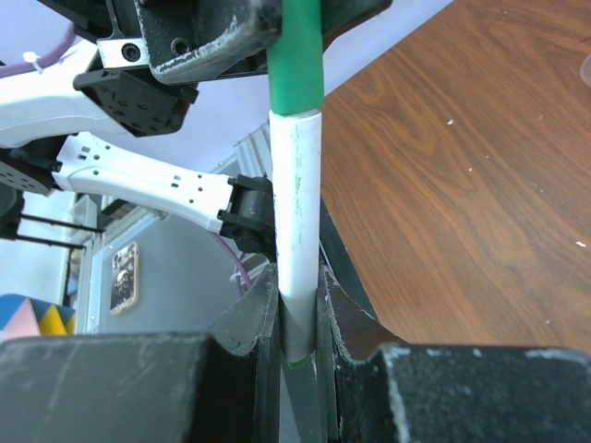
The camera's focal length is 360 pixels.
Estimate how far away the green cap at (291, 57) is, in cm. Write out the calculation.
True size ≈ 1.1 cm
Edge pixels: (268, 58), (322, 56)
Size in the image = √((322 − 268)² + (58 − 56)²) = 54 px
Depth = focal length × true size ÷ size in the image = 360 × 1.1 ÷ 54 = 7.3 cm
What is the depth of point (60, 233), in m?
2.515
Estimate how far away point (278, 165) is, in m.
0.088
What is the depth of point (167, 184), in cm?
42.8
